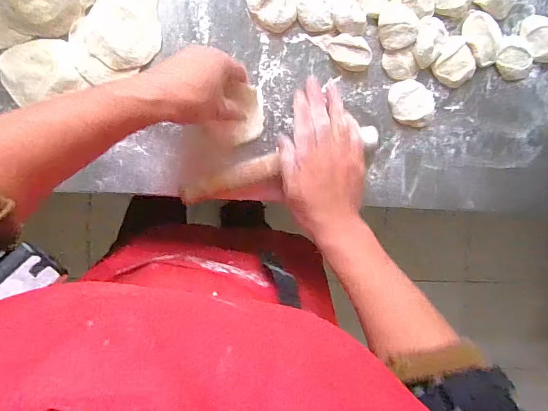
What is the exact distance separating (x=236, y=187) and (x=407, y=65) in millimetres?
228

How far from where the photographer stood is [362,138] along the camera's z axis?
0.423 meters

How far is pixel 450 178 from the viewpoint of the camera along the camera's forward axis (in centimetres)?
46.3

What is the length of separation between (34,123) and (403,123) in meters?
0.347

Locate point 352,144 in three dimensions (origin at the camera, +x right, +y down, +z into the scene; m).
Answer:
(0.081, -0.064, 0.408)

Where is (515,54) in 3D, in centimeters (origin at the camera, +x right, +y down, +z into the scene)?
(27.1, -16.8, 42.0)

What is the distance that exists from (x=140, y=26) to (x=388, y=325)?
1.223ft

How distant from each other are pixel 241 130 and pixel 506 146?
31.2 centimetres

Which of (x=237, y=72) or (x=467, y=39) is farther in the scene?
(x=467, y=39)

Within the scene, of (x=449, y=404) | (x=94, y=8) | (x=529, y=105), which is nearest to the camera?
(x=449, y=404)

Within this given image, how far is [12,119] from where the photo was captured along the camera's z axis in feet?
0.862

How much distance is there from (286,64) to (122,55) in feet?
0.554

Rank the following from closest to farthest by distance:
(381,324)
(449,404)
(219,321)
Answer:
(219,321) < (449,404) < (381,324)

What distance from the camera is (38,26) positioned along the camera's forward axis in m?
0.394

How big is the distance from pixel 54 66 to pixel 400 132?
372mm

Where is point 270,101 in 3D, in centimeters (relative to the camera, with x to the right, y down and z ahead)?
(-0.3, -11.4, 43.1)

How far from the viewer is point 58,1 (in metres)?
0.385

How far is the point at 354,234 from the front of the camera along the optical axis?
0.395 m

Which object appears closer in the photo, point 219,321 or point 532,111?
point 219,321

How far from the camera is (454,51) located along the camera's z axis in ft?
1.366

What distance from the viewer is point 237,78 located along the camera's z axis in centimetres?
37.8

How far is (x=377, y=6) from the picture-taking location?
15.93 inches

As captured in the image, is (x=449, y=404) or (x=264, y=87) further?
(x=264, y=87)
